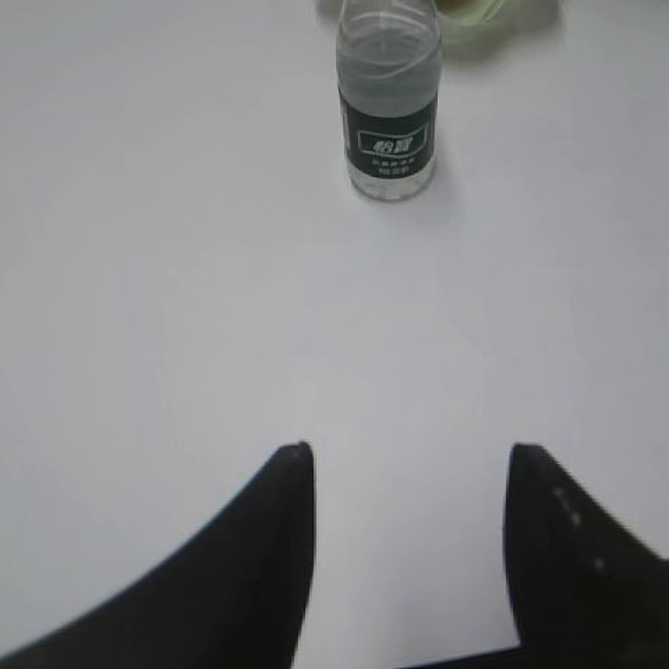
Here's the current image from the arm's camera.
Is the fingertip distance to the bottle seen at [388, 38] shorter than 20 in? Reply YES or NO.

YES.

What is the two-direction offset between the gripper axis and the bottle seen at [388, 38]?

Left by 0.3 in, up by 3.1 in.

